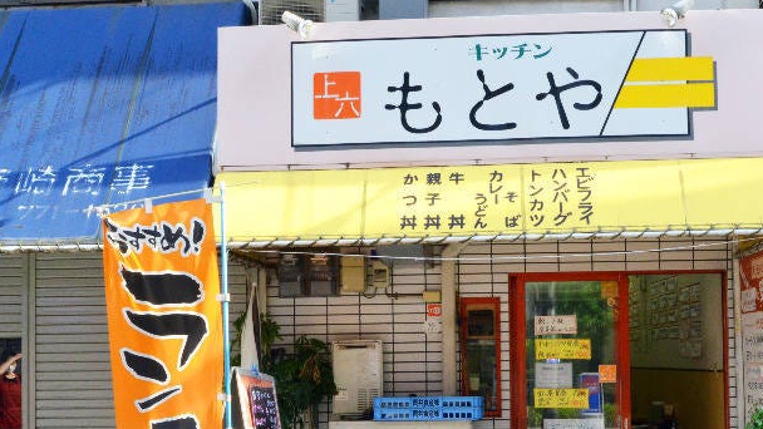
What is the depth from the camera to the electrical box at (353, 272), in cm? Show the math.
Edge pixels: (353, 255), (353, 294)
True size across the line of sight ≈ 39.3 cm
Apparent size = 294 − 255 = 39 px
Focal length ≈ 850 px
Depth = focal length × true size ÷ apparent size = 850 × 39.3 ÷ 39 = 856.5 cm
